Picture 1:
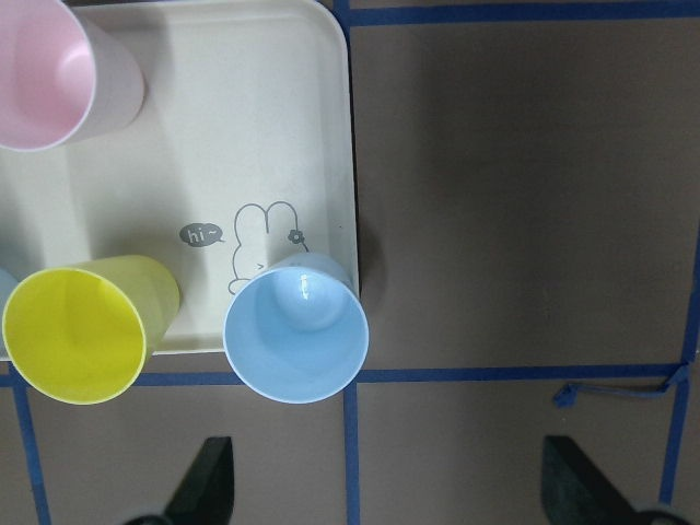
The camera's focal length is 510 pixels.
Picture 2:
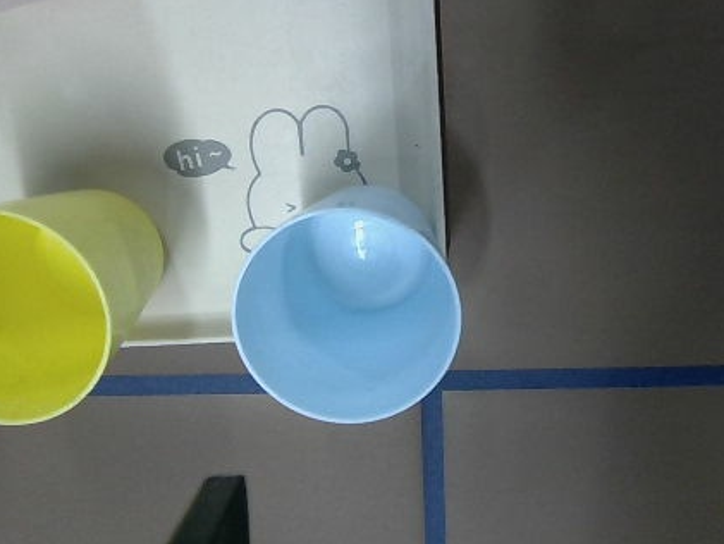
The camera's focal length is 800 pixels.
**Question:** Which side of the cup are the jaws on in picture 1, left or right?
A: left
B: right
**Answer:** B

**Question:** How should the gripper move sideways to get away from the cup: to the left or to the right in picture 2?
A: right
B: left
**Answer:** A

